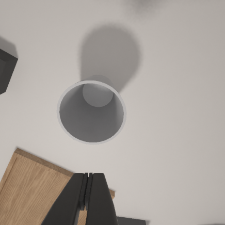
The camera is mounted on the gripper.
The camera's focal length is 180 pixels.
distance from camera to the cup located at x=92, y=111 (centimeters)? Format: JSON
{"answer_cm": 26}
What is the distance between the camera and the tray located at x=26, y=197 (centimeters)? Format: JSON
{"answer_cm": 35}
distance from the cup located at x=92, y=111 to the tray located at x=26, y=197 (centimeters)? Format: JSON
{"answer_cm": 24}
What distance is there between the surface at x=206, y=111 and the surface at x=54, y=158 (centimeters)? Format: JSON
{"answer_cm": 27}
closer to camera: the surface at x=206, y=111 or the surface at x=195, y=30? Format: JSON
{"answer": "surface at x=195, y=30"}
